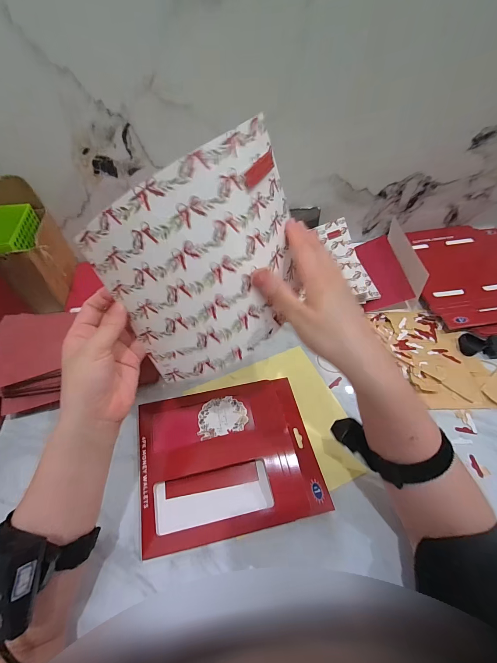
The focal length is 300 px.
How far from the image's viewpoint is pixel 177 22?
375mm

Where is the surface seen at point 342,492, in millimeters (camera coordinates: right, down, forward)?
(120, 208, 376)

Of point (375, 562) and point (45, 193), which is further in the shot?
point (45, 193)

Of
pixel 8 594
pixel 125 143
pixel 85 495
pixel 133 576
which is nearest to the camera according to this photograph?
pixel 8 594

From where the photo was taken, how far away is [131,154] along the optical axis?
47.9 centimetres

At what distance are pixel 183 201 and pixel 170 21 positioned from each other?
310 millimetres

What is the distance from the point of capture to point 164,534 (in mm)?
341

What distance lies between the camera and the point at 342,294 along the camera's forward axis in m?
0.268

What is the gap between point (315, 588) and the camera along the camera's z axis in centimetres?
32.1

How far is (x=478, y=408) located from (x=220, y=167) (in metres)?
0.487

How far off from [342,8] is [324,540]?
0.649m

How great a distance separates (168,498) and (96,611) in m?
0.129

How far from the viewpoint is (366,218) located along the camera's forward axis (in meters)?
0.628

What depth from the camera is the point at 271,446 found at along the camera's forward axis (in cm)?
39.0

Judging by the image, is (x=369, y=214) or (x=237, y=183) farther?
(x=369, y=214)

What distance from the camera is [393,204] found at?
622mm

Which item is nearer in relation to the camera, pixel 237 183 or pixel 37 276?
pixel 237 183

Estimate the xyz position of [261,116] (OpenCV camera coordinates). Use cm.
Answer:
(1.1, -19.7, 28.4)

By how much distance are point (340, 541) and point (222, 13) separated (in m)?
0.653

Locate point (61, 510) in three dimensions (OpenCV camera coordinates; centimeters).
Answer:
(-16.8, 16.0, 25.1)

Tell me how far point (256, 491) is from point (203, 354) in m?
0.207

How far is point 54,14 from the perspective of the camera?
0.400 meters

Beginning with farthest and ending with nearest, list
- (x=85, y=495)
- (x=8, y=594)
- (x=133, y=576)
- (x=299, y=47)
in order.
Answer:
(x=299, y=47)
(x=133, y=576)
(x=85, y=495)
(x=8, y=594)
